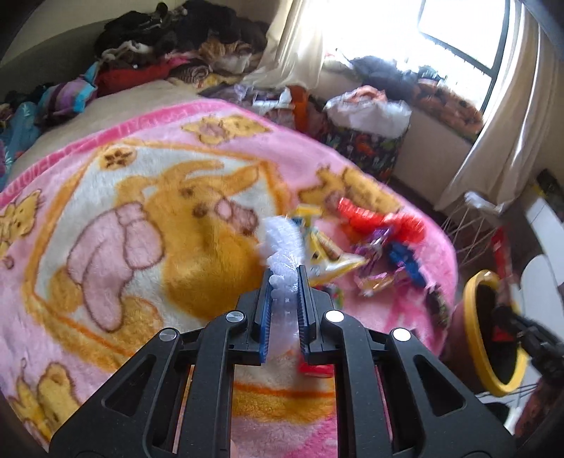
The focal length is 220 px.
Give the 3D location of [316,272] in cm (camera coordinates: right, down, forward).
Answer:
(3.6, 5.0, 22.2)

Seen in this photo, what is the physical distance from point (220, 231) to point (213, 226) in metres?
0.01

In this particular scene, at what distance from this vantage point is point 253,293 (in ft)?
0.32

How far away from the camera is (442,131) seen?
104.1cm

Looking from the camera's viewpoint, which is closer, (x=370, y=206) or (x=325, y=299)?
(x=325, y=299)

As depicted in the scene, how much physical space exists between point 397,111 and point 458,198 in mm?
677

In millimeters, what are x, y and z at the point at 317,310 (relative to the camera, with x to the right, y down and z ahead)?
(15, 36, 84)

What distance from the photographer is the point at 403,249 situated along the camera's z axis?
28.8 centimetres

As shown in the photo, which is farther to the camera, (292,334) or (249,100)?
(249,100)

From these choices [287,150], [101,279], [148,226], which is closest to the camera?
[101,279]

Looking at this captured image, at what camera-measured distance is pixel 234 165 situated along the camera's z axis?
37.7cm

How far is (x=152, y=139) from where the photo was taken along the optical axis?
40.7 centimetres

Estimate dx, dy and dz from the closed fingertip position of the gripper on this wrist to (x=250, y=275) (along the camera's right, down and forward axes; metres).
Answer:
(-0.032, 0.017, 0.086)

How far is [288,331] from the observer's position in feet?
0.36

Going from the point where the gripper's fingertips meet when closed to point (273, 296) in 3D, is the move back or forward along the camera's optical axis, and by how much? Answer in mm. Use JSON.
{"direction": "back", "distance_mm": 22}

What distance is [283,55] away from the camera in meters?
1.25

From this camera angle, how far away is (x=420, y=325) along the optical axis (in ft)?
0.73

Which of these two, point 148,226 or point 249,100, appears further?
point 249,100

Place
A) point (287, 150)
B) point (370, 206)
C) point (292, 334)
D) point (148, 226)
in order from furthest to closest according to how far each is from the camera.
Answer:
point (287, 150) > point (370, 206) > point (148, 226) > point (292, 334)

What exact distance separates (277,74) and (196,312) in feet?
5.43

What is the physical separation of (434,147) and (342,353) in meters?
1.57

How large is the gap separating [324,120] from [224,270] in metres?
1.23

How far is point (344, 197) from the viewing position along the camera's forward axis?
1.192 feet

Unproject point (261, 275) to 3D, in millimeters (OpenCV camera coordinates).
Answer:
(-22, 53, 220)

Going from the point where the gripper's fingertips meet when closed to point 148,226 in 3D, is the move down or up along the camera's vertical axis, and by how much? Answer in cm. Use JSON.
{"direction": "up", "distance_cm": 3.2}

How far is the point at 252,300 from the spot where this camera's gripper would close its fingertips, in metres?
0.04

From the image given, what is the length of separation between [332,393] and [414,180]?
1569 millimetres
